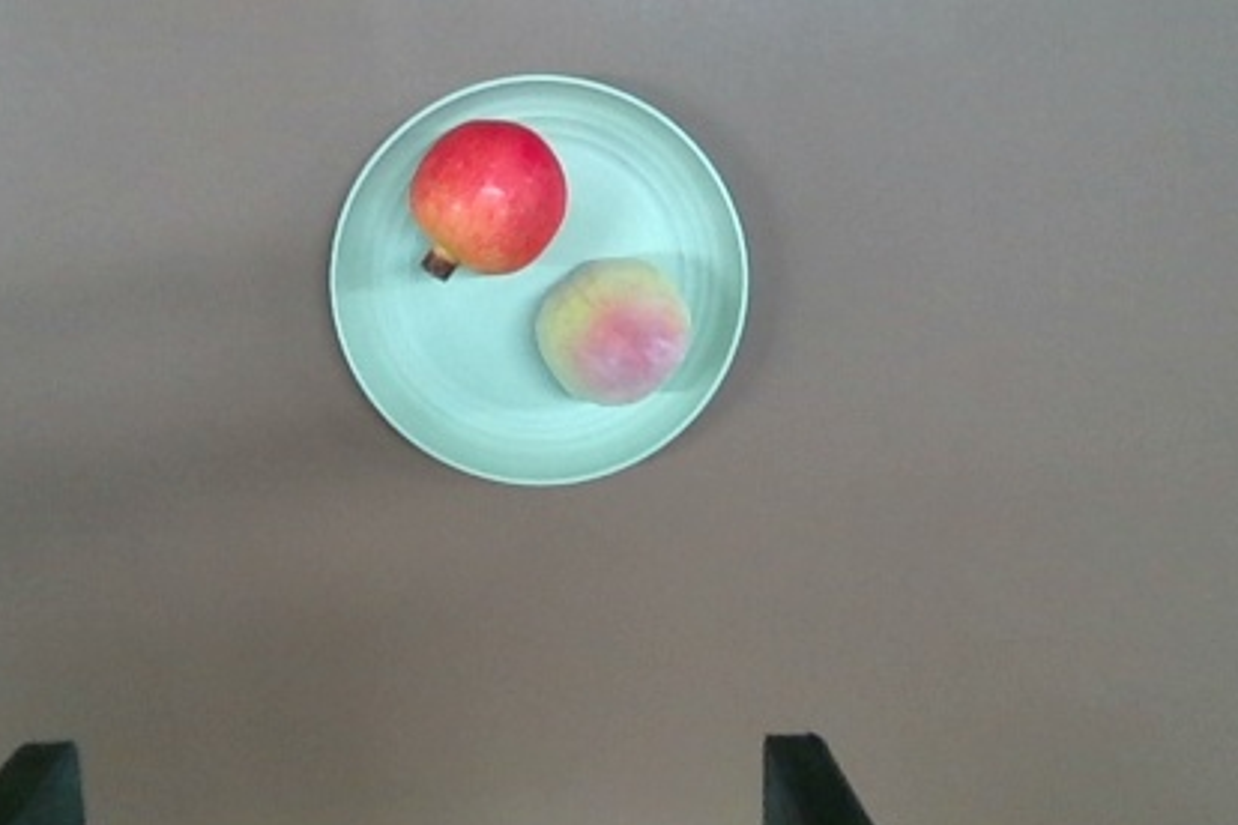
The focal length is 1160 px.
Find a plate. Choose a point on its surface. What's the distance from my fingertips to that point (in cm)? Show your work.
Where the fingertips would meet: at (424, 757), depth ≈ 16.4 cm
Plate: at (444, 354), depth ≈ 65.6 cm
Ahead = object depth - fingertip depth = 65.6 - 16.4 = 49.2 cm
Right of the fingertips ≈ -2.1 cm
Down from the fingertips ≈ -5.0 cm
Distance = √(ahead² + right² + down²) = √(49.2² + (-2.1)² + (-5.0)²) = 49.5 cm
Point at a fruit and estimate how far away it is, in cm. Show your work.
Position in the image: (617, 324)
Edges: (559, 383), (665, 277)
Size in pixels = √((665 - 559)² + (383 - 277)²) = 150 px
Actual size ≈ 7.7 cm
Depth = focal length · actual size / size in pixels = 1160 · 7.7 / 150 = 59.5 cm
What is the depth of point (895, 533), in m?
0.672
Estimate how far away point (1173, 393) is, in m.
0.639
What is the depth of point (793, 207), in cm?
62.8
